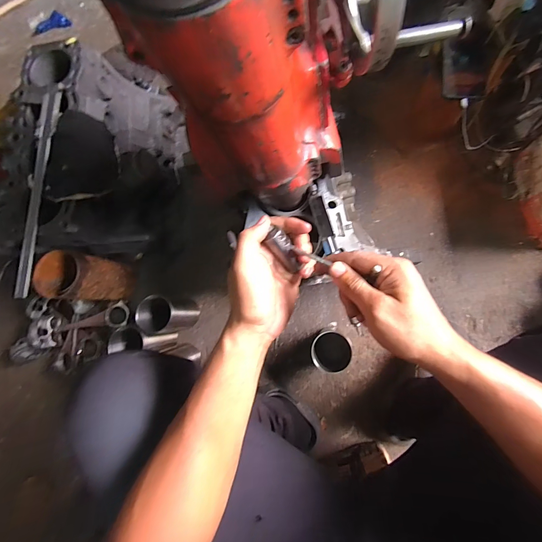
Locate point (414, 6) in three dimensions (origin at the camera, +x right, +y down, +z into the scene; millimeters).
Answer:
(304, -561, 589)

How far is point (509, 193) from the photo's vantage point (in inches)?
26.67

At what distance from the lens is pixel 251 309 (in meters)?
0.293

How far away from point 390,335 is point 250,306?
124 millimetres

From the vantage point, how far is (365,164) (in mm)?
749

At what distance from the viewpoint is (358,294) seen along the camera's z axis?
10.64 inches

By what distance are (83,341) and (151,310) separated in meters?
0.239

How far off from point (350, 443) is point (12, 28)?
159.8 cm

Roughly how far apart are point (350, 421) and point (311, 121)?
0.628 metres

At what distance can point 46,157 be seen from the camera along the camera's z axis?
23.35 inches

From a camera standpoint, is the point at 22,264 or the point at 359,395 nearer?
the point at 22,264

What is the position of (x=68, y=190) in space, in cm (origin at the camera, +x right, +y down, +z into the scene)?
(-35.5, -14.8, 58.3)

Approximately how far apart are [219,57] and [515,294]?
0.771m

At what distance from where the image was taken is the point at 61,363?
821 mm

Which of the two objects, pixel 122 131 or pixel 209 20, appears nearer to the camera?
pixel 209 20

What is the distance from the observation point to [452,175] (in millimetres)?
694

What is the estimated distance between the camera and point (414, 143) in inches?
28.40

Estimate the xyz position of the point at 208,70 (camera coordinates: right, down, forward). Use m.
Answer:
(-0.037, -0.123, 0.185)

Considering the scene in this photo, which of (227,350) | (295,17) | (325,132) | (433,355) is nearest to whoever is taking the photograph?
(295,17)

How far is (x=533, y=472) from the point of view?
0.846 ft

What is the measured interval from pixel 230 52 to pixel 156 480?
348mm

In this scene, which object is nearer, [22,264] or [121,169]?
[22,264]

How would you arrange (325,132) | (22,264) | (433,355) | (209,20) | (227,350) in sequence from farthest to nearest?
(22,264)
(325,132)
(227,350)
(433,355)
(209,20)
